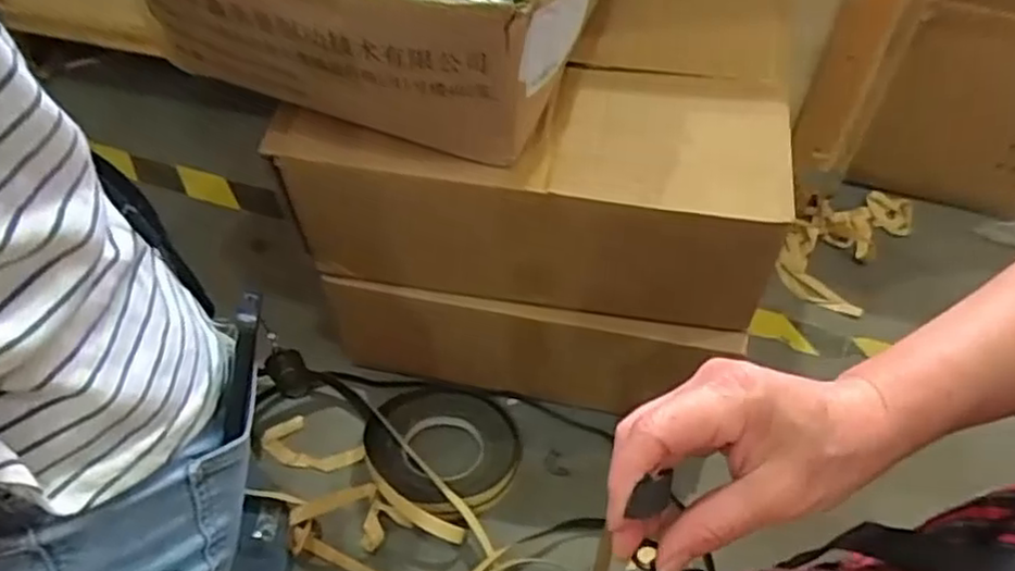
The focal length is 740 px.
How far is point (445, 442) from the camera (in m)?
0.775
